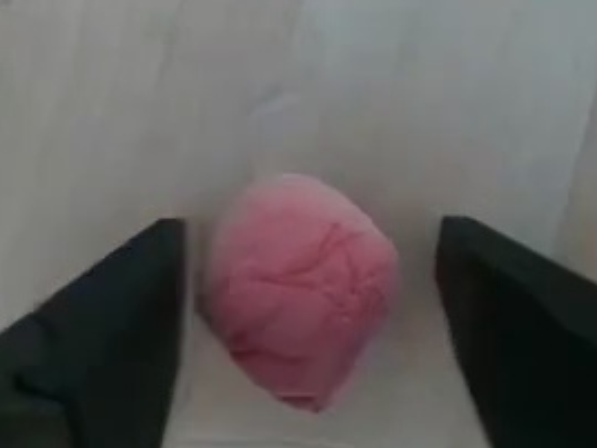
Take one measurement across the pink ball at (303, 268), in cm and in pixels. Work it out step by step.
Physical size ~ 2.4 cm
Endpoints: (241, 366), (346, 201)
Size in pixels = sqrt((346 - 241)**2 + (366 - 201)**2) = 196 px
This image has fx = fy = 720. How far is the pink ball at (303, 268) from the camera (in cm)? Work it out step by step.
Depth = focal length * physical size / size in pixels = 720 * 2.4 / 196 = 8.8 cm
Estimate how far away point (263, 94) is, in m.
0.109
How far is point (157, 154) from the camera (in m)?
0.111
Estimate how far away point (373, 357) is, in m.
0.106
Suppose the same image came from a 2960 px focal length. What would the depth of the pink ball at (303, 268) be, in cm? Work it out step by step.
Depth = focal length * physical size / size in pixels = 2960 * 2.4 / 196 = 36.2 cm
